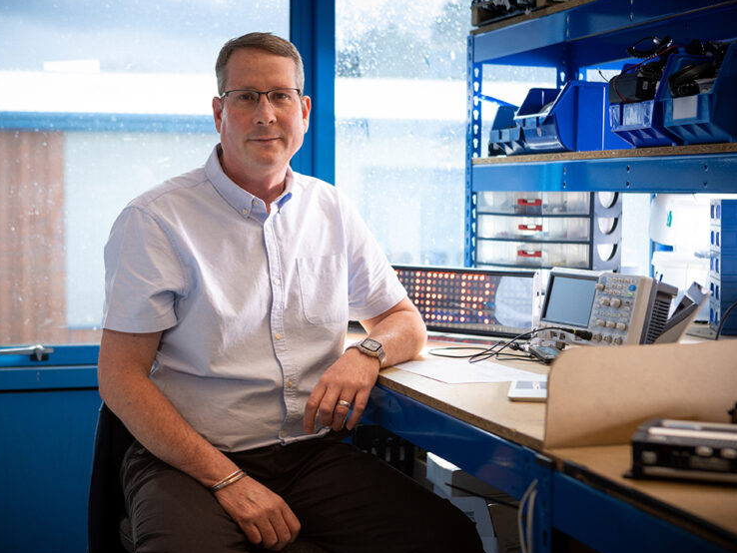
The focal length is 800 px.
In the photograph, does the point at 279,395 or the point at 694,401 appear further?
the point at 279,395

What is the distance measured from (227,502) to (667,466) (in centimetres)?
88

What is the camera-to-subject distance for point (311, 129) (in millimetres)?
3019

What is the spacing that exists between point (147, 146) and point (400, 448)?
139cm

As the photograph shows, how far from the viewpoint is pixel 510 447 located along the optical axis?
1412 millimetres

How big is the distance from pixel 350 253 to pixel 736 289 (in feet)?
3.48

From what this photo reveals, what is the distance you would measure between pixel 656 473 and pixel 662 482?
0.02 meters

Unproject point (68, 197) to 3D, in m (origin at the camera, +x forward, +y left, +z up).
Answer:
(2.81, 1.05, 0.28)

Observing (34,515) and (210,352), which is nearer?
(210,352)

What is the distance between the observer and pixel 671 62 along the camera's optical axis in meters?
1.97

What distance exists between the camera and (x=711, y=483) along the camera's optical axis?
115 centimetres

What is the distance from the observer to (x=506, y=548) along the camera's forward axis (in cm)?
229

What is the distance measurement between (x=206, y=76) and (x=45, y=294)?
96 cm

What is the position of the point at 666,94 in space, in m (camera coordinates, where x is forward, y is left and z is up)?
(1.97, -0.73, 0.45)

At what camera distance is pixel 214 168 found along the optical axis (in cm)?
191

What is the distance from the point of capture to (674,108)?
1.93m

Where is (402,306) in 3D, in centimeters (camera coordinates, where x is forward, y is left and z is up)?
(213, -9, -8)

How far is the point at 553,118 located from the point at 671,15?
0.48 meters

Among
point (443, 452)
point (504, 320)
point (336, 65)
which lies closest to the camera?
point (443, 452)

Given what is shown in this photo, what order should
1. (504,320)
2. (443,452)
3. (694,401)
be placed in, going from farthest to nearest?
(504,320)
(443,452)
(694,401)

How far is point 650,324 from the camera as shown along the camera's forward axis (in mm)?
1915

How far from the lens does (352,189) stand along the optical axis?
132 inches
